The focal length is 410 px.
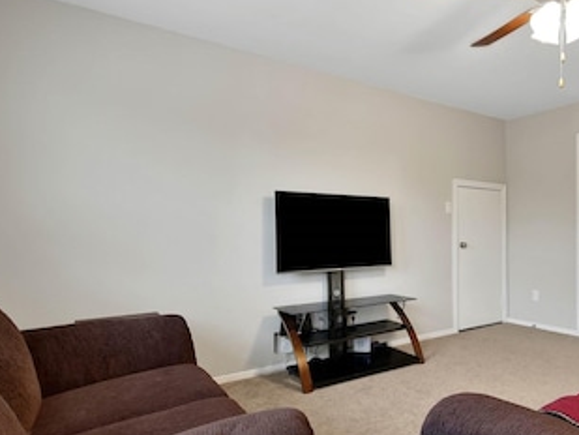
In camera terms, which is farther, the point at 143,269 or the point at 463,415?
the point at 143,269

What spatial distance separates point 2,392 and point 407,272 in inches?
120

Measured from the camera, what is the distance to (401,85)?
12.1 ft

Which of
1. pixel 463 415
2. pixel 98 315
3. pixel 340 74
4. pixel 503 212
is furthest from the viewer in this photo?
pixel 503 212

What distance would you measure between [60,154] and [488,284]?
396cm

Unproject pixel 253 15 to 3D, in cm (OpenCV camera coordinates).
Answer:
(-15, -127, 277)

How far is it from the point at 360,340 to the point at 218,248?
1365mm

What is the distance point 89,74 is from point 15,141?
0.57m

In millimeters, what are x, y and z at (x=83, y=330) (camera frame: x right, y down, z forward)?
(-853, 519, 2172)

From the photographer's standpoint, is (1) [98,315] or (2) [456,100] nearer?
(1) [98,315]

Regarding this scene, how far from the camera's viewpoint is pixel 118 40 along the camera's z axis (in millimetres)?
3083

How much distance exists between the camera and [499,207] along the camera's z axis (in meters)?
4.33

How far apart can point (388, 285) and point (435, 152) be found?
4.85ft

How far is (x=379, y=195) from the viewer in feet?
12.3

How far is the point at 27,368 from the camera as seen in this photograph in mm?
1772

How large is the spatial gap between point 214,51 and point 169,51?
295mm

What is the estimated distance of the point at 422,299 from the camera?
3.90m

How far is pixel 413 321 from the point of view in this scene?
3.86 meters

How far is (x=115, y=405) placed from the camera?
176 cm

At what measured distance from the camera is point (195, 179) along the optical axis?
10.6ft

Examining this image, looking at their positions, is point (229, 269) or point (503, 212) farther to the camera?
point (503, 212)

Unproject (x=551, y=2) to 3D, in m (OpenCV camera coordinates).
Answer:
(1.29, -1.06, 1.73)

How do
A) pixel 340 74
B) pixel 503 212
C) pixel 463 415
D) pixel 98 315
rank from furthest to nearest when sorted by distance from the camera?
pixel 503 212 → pixel 340 74 → pixel 98 315 → pixel 463 415
